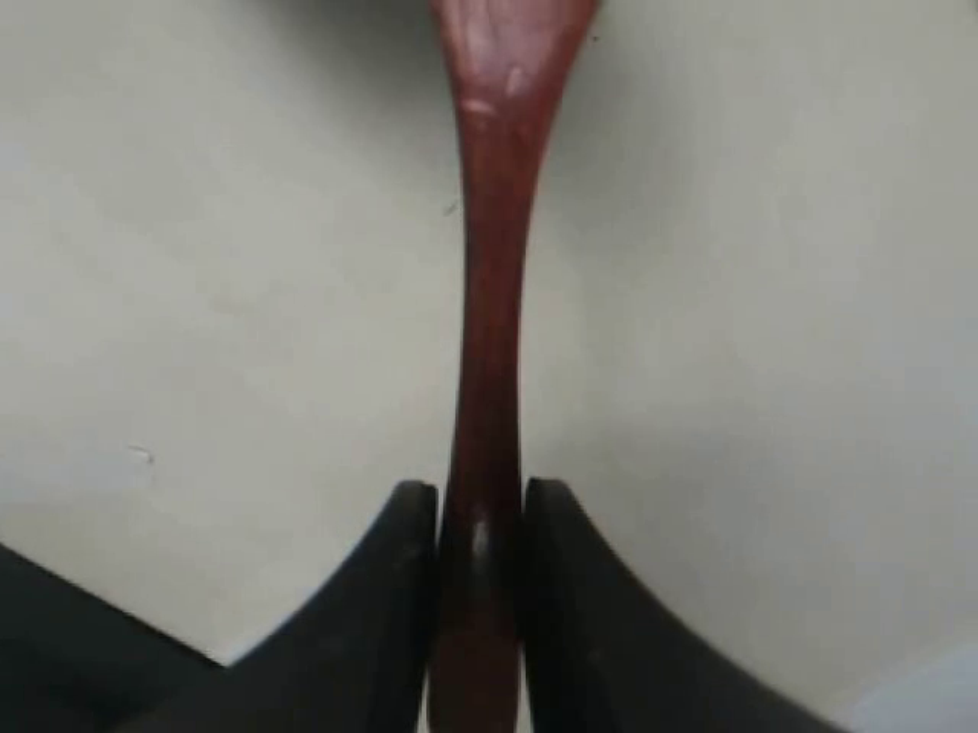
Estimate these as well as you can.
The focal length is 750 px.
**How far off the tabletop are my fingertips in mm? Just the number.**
114

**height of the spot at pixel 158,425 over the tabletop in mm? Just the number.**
0

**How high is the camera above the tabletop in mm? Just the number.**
190

